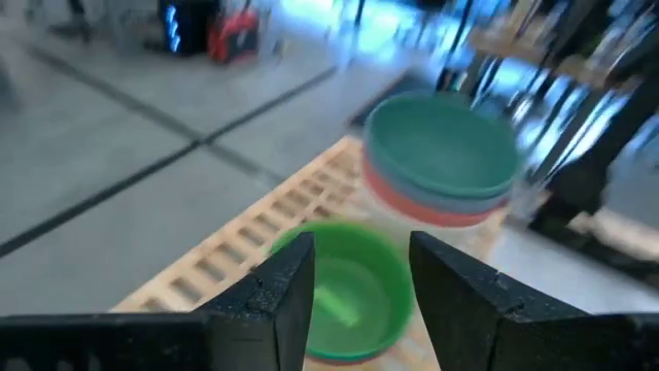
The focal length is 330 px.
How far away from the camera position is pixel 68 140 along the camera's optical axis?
1982 millimetres

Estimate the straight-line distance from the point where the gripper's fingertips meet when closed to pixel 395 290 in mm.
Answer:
178

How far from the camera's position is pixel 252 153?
208.7 cm

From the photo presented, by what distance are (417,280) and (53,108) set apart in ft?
9.522

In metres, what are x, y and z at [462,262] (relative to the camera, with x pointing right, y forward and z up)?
(0.032, 0.082, -0.018)

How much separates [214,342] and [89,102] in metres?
2.912

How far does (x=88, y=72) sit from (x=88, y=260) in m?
1.960

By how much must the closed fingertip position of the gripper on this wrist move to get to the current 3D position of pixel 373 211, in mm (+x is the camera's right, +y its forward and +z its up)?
(31, 230, -4)

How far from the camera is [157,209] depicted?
1668mm

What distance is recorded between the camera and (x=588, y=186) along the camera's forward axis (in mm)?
571

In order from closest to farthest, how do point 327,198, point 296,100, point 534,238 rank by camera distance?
point 327,198 < point 534,238 < point 296,100

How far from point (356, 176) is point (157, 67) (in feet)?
9.901

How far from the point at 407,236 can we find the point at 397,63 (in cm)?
325.0

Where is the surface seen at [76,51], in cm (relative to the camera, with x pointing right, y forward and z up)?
(-225.9, 291.1, 121.4)

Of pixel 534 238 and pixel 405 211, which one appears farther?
pixel 534 238

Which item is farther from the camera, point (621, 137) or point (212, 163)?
point (212, 163)

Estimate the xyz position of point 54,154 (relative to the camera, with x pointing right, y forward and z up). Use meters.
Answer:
(-1.590, 1.882, 0.197)

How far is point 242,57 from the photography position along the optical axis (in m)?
3.107

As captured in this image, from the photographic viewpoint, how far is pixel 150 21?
297.8 centimetres

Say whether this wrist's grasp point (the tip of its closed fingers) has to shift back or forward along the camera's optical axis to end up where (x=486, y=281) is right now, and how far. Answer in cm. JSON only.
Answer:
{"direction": "back", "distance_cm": 3.9}

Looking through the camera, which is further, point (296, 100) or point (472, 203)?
point (296, 100)

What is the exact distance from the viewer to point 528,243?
0.643 m

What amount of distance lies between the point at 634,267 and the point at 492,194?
557 millimetres

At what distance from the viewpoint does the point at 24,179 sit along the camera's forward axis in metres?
1.711

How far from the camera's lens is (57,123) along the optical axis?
2103 mm

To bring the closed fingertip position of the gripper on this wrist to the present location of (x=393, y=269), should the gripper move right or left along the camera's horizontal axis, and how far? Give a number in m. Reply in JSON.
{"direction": "right", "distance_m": 0.041}

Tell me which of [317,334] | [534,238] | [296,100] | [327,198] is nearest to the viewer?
[317,334]
